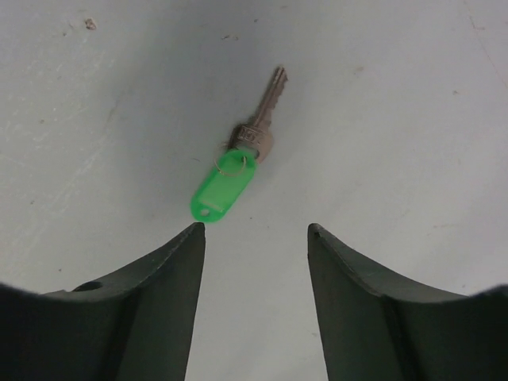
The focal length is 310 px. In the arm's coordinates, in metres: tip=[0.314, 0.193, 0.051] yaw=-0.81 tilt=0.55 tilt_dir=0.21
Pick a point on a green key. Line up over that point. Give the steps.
Green key: pixel (228, 178)
Spot straight below the gripper: (237, 199)
Offset right in the picture ~ -0.005 m
Offset up in the picture ~ 0.013 m
Picture right, in the arm's axes = (cos(yaw), sin(yaw)) = (cos(-0.81), sin(-0.81)) = (0.689, -0.724)
Picture up, in the arm's axes = (-sin(yaw), cos(yaw)) = (0.724, 0.689)
Move = offset right * picture right + offset up * picture up = -0.005 * (0.689, -0.724) + 0.013 * (0.724, 0.689) = (0.006, 0.013) m
Goal = tip + move = (0.314, 0.193) + (0.006, 0.013) = (0.320, 0.206) m
Length of the move = sqrt(0.006**2 + 0.013**2) = 0.014 m
Already lined up (within 0.02 m)? 0.014 < 0.02, so yes
